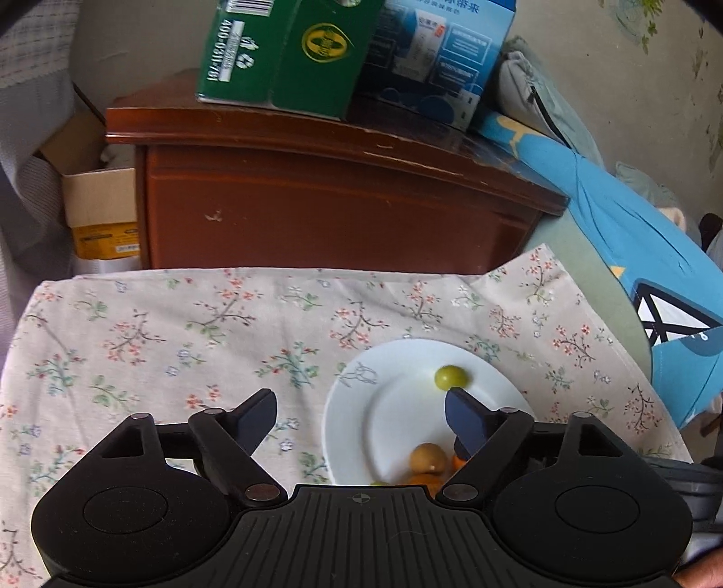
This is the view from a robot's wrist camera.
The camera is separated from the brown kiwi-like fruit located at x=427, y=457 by 0.219 m.
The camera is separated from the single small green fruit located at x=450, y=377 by 0.293 m.
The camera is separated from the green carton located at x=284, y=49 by 0.175 m.
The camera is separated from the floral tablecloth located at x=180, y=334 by 0.252 m.
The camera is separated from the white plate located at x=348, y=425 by 0.233 m.
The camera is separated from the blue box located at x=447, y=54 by 0.382 m.
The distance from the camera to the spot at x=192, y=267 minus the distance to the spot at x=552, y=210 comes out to -0.068 m.
